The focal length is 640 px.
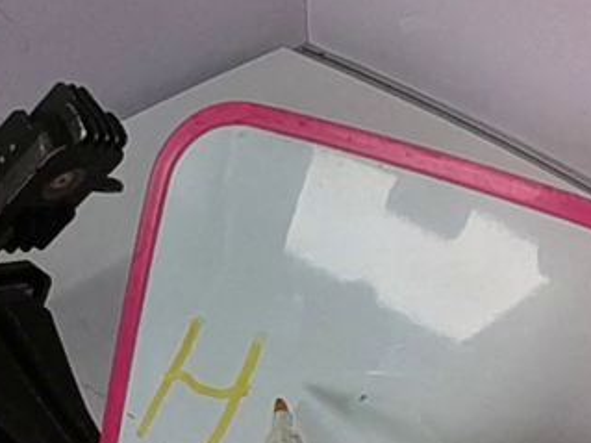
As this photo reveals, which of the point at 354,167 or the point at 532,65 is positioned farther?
the point at 532,65

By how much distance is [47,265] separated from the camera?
0.492 m

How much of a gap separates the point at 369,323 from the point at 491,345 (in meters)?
0.028

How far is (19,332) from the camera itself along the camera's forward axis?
198 millimetres

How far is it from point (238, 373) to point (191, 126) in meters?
0.064

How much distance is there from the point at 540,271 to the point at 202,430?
97 mm

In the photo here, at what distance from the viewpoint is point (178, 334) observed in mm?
166

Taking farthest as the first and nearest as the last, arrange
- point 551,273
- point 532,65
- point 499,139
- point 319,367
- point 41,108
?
1. point 499,139
2. point 532,65
3. point 41,108
4. point 319,367
5. point 551,273

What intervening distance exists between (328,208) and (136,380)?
0.076 metres

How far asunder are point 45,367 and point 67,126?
0.080 meters

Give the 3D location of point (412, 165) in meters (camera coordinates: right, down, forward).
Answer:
(0.025, -0.012, 0.138)

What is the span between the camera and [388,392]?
0.142 meters

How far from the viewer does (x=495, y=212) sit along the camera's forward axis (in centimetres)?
13.0

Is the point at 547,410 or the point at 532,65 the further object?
the point at 532,65

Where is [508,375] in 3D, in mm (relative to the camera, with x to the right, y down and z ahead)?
(46, 33, 130)

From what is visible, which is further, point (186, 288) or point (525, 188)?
point (186, 288)

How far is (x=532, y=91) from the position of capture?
57.5cm

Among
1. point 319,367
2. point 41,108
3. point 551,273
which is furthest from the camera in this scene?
point 41,108

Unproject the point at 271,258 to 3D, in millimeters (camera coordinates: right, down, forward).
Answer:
(-6, 9, 154)

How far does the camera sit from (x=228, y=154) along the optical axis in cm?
15.7

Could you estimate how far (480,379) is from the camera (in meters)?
0.133

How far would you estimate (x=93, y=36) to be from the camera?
606 millimetres
